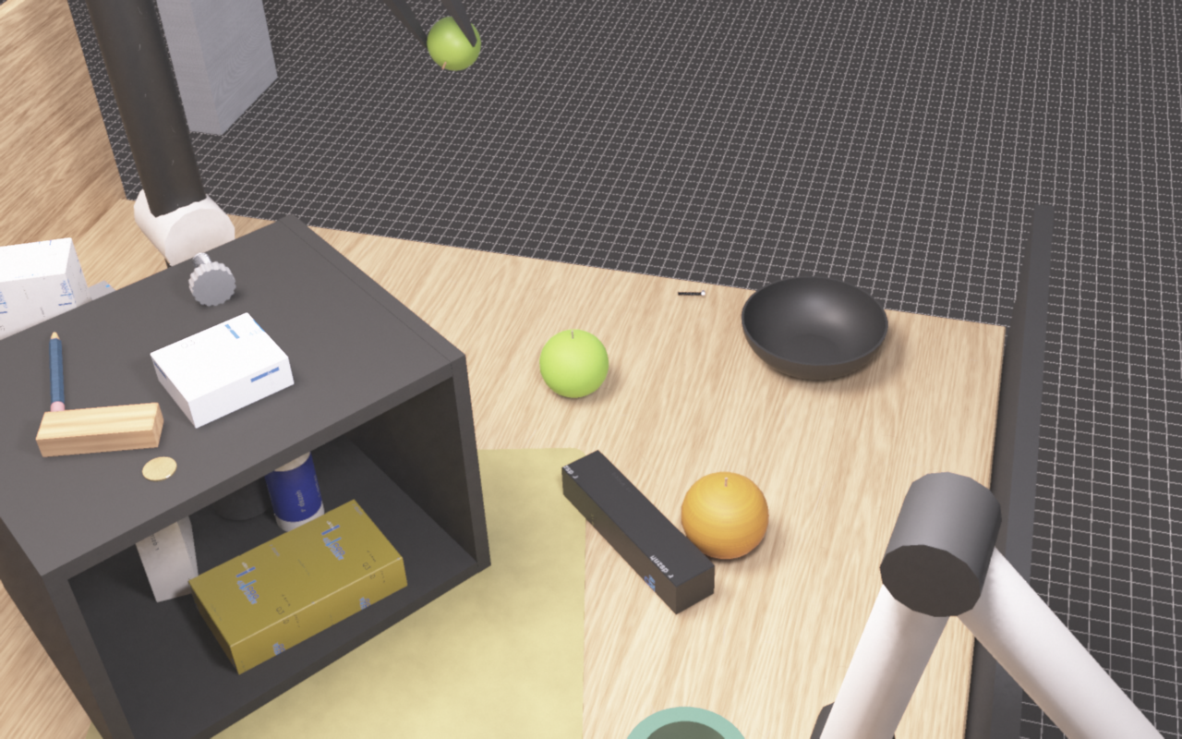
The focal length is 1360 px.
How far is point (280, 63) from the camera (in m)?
3.873
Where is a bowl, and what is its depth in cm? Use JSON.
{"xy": [814, 326], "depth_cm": 156.8}
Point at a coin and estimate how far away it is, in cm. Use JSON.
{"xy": [159, 469], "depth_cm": 104.2}
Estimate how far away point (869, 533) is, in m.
1.326
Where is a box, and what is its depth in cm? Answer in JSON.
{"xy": [222, 369], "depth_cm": 108.8}
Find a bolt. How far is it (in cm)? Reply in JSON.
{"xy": [211, 281], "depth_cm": 118.8}
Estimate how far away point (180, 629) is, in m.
1.241
